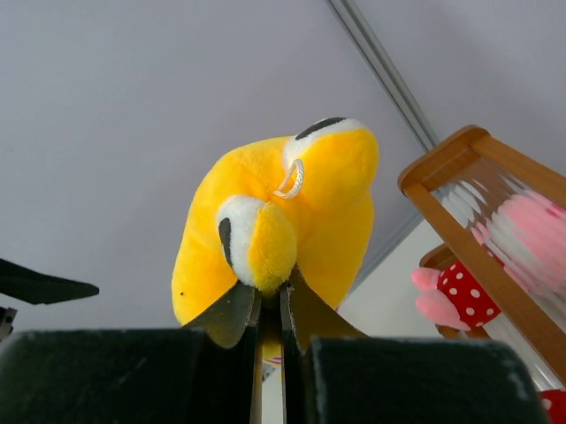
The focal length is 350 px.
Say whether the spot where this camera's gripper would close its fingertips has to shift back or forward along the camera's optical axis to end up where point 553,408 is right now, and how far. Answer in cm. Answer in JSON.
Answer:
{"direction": "forward", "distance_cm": 10.1}

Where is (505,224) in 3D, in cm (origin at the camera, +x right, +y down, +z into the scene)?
(22.1, 1.0, 34.1)

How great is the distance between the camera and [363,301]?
2.338 ft

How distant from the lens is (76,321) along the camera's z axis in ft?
2.178

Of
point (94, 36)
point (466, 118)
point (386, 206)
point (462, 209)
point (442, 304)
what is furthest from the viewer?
point (386, 206)

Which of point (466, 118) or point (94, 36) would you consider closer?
point (94, 36)

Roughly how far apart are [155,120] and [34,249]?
307mm

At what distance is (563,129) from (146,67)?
0.630m

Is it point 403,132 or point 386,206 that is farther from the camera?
point 386,206

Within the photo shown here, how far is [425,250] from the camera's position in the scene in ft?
2.275

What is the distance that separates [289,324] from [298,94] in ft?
2.069

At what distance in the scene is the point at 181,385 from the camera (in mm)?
31

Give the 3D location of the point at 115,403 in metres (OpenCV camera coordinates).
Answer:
(-0.015, 0.016, 0.030)

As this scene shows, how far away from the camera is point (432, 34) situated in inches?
20.77

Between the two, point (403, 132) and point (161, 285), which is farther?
point (403, 132)

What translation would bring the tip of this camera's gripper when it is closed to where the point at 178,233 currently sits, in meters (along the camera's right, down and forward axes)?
(-0.199, 0.016, 0.520)

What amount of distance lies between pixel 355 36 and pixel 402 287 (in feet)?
1.589

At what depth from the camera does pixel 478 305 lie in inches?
13.47

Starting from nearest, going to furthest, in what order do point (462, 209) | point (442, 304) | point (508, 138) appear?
point (442, 304) → point (462, 209) → point (508, 138)

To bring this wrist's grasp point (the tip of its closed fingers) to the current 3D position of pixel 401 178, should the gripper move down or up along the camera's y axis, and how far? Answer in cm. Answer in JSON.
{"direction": "up", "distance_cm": 6.1}

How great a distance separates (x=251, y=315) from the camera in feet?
0.277

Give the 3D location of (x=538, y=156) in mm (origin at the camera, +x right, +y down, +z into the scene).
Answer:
(416, -95, 558)

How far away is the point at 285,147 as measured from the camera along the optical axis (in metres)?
0.140

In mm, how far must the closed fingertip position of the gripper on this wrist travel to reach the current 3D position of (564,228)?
292

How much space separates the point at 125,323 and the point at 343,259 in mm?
684

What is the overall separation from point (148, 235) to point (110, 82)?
0.271 meters

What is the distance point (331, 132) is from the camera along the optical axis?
0.134 meters
